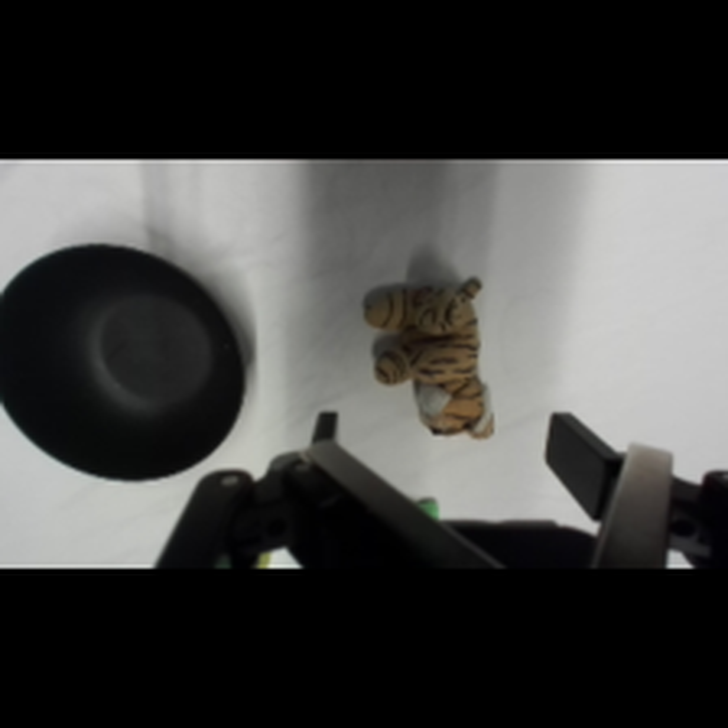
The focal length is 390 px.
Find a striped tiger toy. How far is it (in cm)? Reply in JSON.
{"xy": [433, 355], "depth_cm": 28.2}
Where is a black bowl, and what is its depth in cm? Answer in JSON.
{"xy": [121, 359], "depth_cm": 33.5}
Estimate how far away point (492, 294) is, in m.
0.35
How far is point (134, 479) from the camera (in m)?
0.30
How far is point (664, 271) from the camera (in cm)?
35.1
